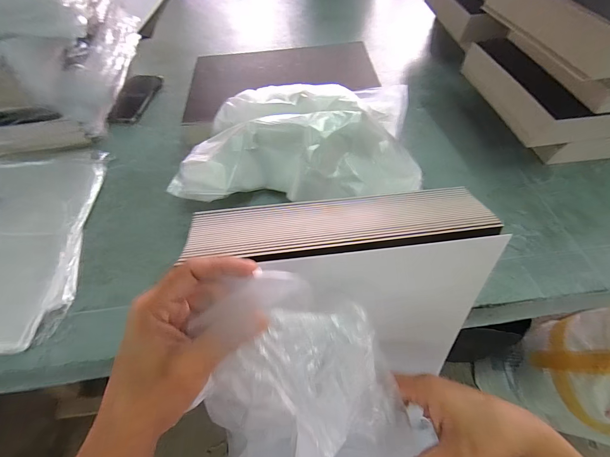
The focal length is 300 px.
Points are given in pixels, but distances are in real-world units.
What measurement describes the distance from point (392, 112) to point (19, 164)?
0.696m

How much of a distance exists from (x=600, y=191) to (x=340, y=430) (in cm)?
59.4

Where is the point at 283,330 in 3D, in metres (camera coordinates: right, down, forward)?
(-0.015, 0.069, 0.200)

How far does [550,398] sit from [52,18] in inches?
56.69

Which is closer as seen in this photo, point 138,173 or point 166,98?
point 138,173

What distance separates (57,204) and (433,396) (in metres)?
0.602

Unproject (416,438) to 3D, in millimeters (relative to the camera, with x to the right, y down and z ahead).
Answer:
(93, 176, 247)

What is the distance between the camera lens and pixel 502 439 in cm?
21.2

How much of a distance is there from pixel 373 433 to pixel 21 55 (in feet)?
2.348

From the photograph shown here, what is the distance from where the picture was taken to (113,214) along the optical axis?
1.626 ft

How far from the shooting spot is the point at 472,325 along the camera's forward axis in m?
0.440

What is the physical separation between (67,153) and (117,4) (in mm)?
402

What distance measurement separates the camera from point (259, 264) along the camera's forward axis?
0.199 m

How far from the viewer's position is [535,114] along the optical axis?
1.483ft

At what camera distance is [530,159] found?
54.8cm

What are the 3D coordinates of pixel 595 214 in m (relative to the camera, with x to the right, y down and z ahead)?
(0.465, -0.022, 0.473)

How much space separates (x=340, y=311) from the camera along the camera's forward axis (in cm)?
21.5

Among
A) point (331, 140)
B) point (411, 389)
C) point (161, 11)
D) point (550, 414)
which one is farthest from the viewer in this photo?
point (161, 11)

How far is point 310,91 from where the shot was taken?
46.1 cm

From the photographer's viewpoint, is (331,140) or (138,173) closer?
(331,140)

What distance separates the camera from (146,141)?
0.601 meters

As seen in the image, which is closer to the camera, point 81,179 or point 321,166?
point 321,166

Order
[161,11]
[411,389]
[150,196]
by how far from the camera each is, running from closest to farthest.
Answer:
[411,389] → [150,196] → [161,11]
